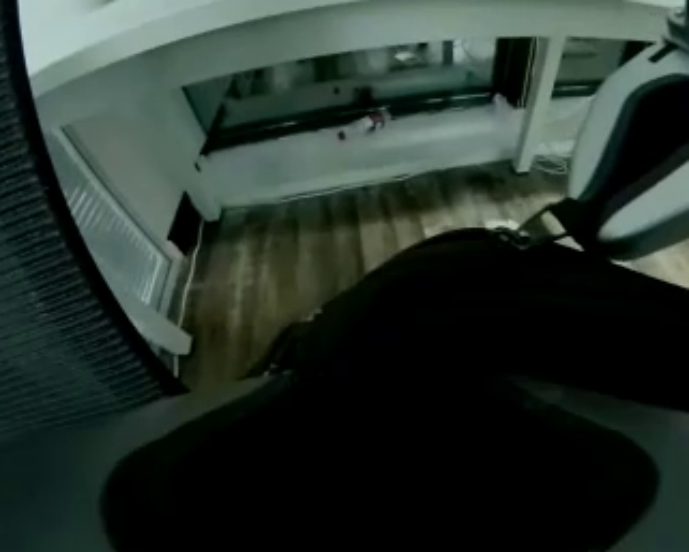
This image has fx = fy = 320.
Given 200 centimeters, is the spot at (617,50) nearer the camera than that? yes
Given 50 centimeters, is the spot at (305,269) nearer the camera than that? no
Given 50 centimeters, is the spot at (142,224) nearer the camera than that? no
